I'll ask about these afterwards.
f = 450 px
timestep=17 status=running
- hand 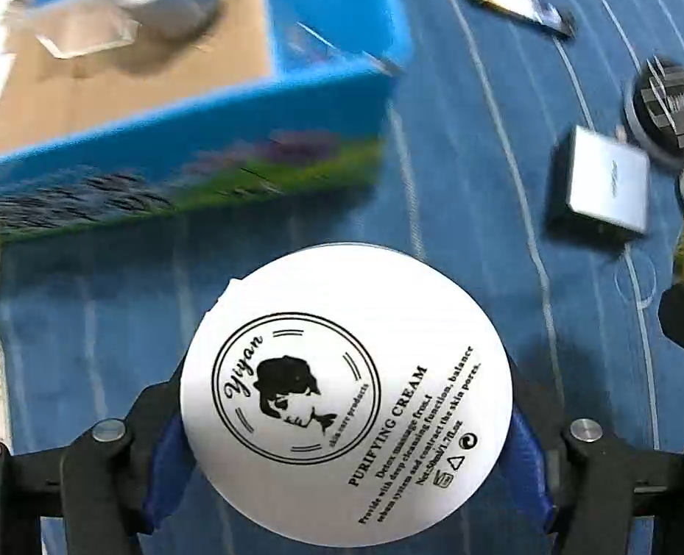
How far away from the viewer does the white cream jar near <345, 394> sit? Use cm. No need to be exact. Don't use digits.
nine centimetres
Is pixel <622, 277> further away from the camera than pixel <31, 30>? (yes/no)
no
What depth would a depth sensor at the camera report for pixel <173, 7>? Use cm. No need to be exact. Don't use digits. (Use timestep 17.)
twenty-four centimetres
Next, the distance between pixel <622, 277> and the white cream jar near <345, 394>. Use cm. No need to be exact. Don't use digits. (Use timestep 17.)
twenty-three centimetres
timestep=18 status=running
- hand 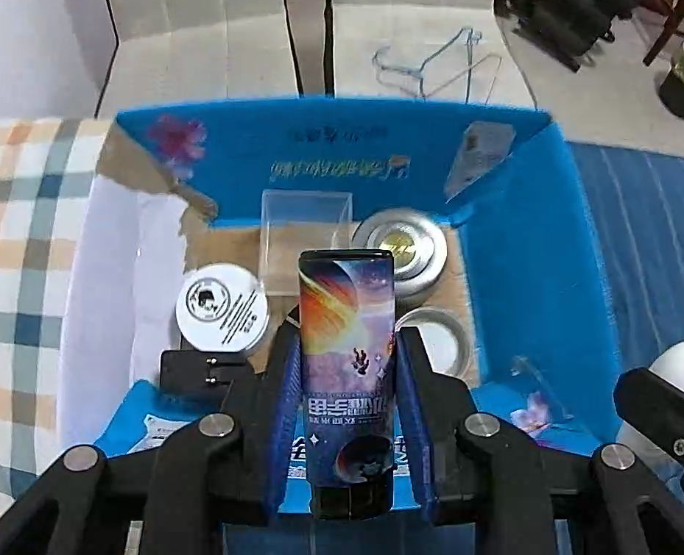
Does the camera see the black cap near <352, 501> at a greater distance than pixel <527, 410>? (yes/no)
no
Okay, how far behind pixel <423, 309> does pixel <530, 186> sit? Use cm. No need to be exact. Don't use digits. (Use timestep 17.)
sixteen centimetres
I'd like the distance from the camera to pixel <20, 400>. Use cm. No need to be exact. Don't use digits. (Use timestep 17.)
twenty-four centimetres
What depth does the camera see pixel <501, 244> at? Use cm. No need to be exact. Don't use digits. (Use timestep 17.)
twenty-five centimetres
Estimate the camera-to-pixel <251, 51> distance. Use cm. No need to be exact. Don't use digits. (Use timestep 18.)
eighty-one centimetres
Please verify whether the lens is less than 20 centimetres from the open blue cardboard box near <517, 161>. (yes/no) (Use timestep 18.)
no
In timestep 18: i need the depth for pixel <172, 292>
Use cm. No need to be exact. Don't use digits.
thirty-three centimetres
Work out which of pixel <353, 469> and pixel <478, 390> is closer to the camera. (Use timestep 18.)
pixel <353, 469>
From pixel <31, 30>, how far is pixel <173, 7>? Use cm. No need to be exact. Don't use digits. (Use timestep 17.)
seventeen centimetres
